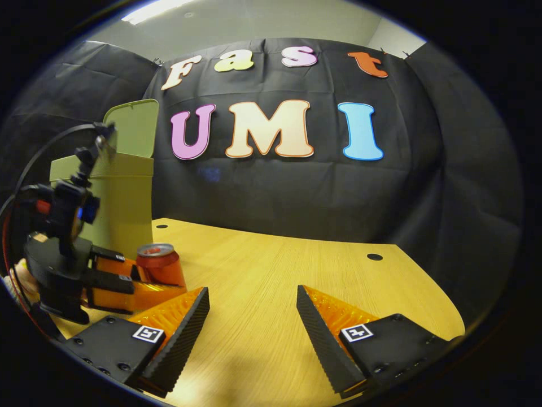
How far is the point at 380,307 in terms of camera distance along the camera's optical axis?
25.7cm

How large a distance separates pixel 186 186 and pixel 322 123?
2.334ft

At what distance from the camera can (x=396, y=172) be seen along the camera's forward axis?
0.592 m

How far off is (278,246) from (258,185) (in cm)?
29.5

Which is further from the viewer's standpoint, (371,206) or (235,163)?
(235,163)

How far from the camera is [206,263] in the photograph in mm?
441

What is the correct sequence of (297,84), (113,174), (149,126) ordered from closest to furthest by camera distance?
1. (113,174)
2. (149,126)
3. (297,84)

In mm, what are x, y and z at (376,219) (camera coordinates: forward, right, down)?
(641, 441, 68)

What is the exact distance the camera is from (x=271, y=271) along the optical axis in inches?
17.21

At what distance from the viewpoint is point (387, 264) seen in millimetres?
458

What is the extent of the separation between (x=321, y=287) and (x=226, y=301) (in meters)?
0.215

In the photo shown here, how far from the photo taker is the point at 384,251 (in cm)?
56.6

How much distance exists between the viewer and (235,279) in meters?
0.381

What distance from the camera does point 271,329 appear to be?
0.732ft

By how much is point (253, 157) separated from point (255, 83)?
43.2 cm

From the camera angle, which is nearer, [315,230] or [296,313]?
[296,313]

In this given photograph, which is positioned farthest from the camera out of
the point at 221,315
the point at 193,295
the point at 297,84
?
the point at 297,84

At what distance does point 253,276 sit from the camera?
1.323 ft

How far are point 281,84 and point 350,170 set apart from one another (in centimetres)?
53.2

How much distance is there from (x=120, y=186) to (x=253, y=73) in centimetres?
83.9

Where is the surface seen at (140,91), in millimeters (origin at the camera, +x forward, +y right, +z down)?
(679, -810, -848)

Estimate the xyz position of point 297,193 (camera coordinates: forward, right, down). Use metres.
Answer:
(0.702, 0.104, -0.047)

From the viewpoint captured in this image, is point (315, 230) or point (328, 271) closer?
point (328, 271)
